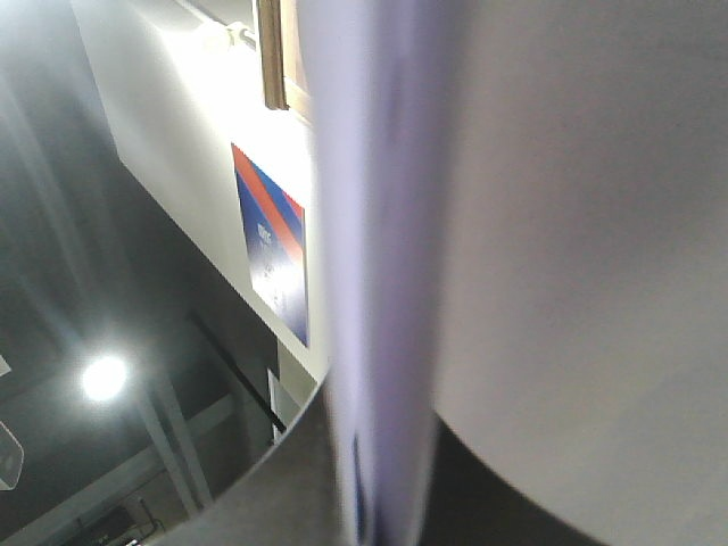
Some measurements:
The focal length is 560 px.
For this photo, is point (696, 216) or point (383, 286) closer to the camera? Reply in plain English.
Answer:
Should be point (383, 286).
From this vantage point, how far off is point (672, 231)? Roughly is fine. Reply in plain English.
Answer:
That's 0.49 m.
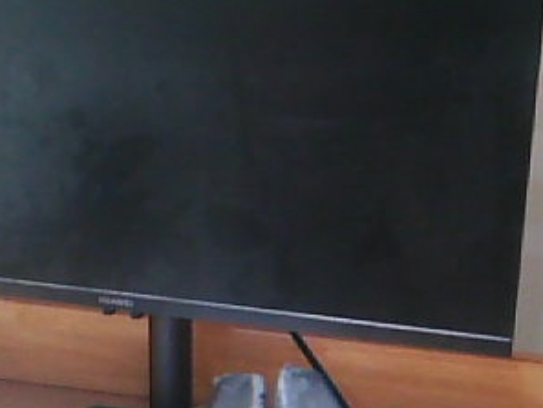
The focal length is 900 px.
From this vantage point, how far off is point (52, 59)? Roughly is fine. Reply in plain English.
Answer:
That's 0.62 m.
